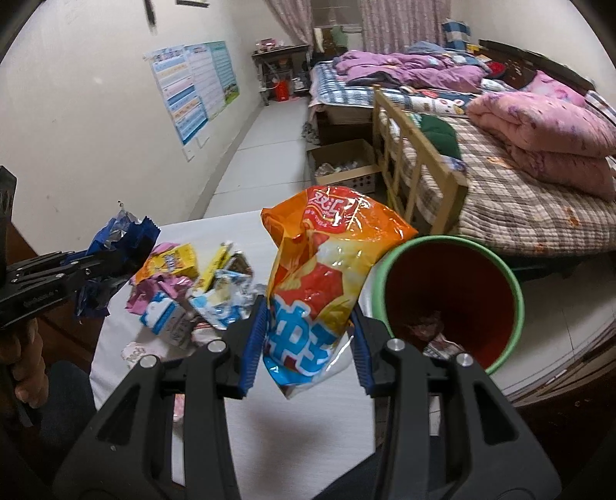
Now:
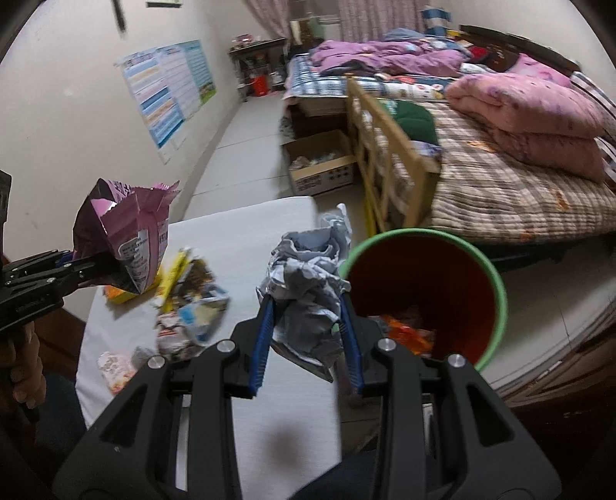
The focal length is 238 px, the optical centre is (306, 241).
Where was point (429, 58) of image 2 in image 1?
[451, 73]
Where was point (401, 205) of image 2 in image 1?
[428, 215]
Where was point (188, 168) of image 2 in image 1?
[211, 167]
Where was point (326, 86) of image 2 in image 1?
[353, 96]
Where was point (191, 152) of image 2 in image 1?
[213, 151]
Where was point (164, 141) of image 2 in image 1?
[188, 139]
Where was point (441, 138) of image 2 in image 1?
[463, 153]
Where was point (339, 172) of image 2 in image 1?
[362, 181]
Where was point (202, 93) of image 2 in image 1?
[226, 94]
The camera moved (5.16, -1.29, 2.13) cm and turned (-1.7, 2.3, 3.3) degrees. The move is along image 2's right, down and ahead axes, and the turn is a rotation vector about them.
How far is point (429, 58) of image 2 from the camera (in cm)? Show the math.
In image 1: (451, 73)
Lens distortion: too large to triangulate
Estimated depth ≈ 93.1 cm
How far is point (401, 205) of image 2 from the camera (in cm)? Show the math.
In image 1: (428, 215)
Lens distortion: too large to triangulate
Estimated depth ≈ 48.6 cm
